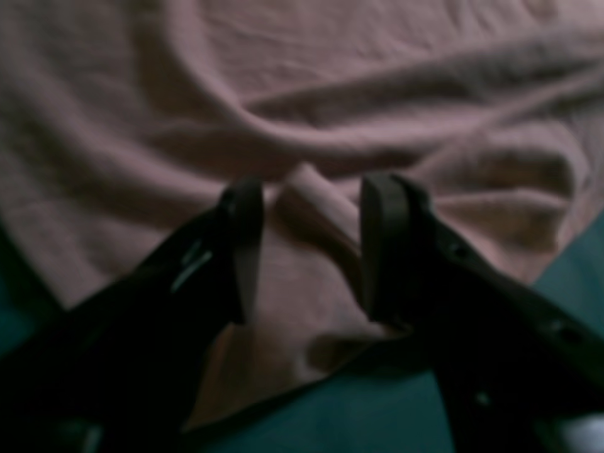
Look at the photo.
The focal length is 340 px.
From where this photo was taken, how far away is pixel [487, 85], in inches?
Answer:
8.3 inches
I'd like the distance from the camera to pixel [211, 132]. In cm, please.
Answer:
18.8 centimeters
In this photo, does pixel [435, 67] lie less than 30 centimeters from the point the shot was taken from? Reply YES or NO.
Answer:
YES
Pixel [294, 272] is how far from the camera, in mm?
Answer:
154 millimeters
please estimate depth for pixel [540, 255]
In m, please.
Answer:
0.182 meters
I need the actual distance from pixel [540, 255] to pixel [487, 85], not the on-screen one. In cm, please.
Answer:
11.1 centimeters
